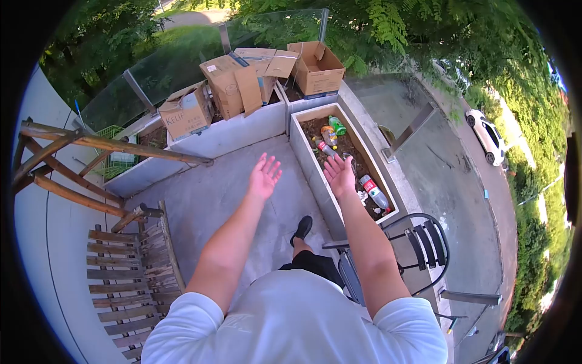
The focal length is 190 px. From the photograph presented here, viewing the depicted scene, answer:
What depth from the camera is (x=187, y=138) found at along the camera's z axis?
1312mm

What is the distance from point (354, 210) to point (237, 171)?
139.0cm

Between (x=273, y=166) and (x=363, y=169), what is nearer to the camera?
(x=273, y=166)

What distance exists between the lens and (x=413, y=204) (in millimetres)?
1173

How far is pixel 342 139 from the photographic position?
59.06 inches

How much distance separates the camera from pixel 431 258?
83.1 centimetres

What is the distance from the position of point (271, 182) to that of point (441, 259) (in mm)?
1062

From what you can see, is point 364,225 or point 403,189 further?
point 403,189

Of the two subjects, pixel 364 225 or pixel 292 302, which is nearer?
pixel 292 302

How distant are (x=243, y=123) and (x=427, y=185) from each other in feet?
6.769

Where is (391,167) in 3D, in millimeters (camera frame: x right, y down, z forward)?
(714, -94, 1259)

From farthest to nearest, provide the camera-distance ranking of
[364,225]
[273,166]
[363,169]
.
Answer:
[363,169]
[273,166]
[364,225]

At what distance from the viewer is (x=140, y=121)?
1.351 meters

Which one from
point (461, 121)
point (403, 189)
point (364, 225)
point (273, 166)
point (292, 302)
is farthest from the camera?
point (461, 121)

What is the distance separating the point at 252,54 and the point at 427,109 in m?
1.340

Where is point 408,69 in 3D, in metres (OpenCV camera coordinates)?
(2.043, -2.011, 2.476)

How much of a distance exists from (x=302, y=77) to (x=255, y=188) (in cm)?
104.3

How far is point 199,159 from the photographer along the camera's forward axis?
1.585 meters

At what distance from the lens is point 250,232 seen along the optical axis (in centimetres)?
44.0

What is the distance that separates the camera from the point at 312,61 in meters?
1.506

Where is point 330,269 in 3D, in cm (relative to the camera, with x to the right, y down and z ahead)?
(14.0, 36.7, 69.7)

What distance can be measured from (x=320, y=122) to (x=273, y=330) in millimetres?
1558

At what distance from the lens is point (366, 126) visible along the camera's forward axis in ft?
4.526
